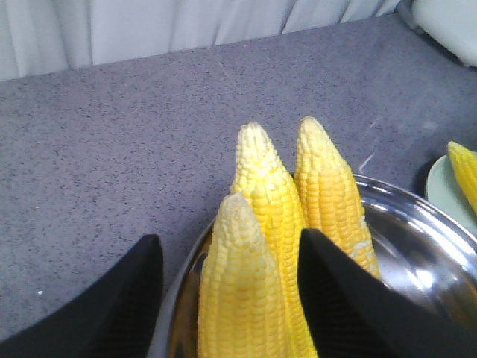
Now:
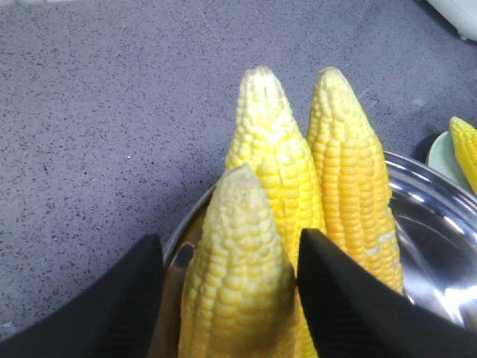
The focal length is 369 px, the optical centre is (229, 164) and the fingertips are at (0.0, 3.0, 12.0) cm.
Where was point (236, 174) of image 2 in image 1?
[231, 197]
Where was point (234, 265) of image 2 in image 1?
[231, 258]
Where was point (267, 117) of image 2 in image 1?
[256, 157]
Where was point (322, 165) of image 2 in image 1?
[306, 189]
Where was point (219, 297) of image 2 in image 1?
[222, 281]
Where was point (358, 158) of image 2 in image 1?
[332, 183]
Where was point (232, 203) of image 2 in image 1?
[229, 216]
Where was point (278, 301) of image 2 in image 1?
[263, 282]
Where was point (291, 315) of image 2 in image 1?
[274, 292]
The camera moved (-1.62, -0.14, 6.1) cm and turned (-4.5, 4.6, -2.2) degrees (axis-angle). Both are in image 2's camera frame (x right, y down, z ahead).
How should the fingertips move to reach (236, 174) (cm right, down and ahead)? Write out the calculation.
Match in image 1: (231, 197)
Lens distortion: small
Corrected for the turn = (231, 197) rotated by (4.5, -4.6, 2.2) degrees = (201, 167)
Parallax in x = 201 - 236 = -35 px
Pixels from centre = 201 - 229 = -28 px
Depth = (focal length × move right - pixels from centre × move ahead) / parallax = (369 × (-1.62) - (-28) × 6.1) / (-35) = (-597.78 - (-170.8)) / (-35) = -426.98 / (-35) = 12.2 cm
Right of the camera = (x - centre x) × depth / focal length = (236 - 229) × 12.2 / 369 = 0.2 cm
Down from the camera = (y - centre y) × depth / focal length = (174 - 164) × 12.2 / 369 = 0.3 cm
From the fingertips = (right, down, depth) - fingertips = (0.2, 0.3, 12.2) - (0.0, 3.0, 12.0) = (0.2, -2.7, 0.2) cm
Would the fingertips close on that exact spot? no
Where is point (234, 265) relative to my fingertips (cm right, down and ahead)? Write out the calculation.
Match in image 1: (231, 258)
Lens distortion: small
Corrected for the turn = (231, 258) rotated by (4.5, -4.6, 2.2) degrees = (199, 227)
Parallax in y = 227 - 265 = -38 px
Pixels from centre = 227 - 164 = 63 px
Depth = (focal length × move down - pixels from centre × move ahead) / parallax = (369 × (-0.14) - 63 × 6.1) / (-38) = (-51.66 - 384.3) / (-38) = -435.96 / (-38) = 11.5 cm
Right of the camera = (x - centre x) × depth / focal length = (234 - 229) × 11.5 / 369 = 0.2 cm
Down from the camera = (y - centre y) × depth / focal length = (265 - 164) × 11.5 / 369 = 3.1 cm
From the fingertips = (right, down, depth) - fingertips = (0.2, 3.1, 11.5) - (0.0, 3.0, 12.0) = (0.2, 0.1, -0.5) cm
Would the fingertips close on that exact spot? yes
